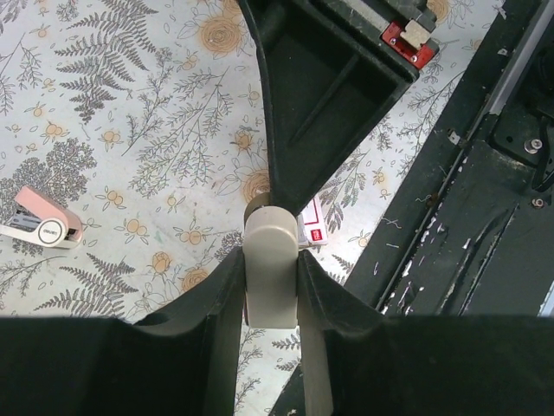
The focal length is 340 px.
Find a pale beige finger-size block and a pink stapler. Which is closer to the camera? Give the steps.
Pale beige finger-size block: pixel (270, 269), depth ≈ 13.3 cm
Pink stapler: pixel (39, 227), depth ≈ 29.1 cm
Comparison: 13.3 < 29.1
Closer: pale beige finger-size block
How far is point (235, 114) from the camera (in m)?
0.333
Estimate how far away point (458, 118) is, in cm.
34.7
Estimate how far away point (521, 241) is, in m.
0.305
